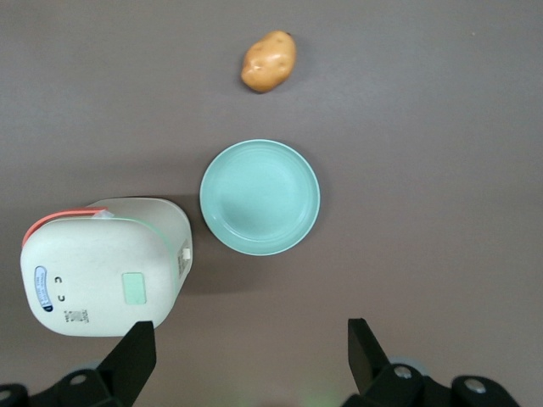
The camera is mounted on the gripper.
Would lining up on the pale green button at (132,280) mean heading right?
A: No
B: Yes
A
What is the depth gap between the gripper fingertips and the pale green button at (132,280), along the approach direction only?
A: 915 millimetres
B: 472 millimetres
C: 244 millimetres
C
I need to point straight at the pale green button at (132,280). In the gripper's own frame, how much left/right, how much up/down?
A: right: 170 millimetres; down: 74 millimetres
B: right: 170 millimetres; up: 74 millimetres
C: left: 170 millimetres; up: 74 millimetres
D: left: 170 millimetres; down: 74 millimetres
D
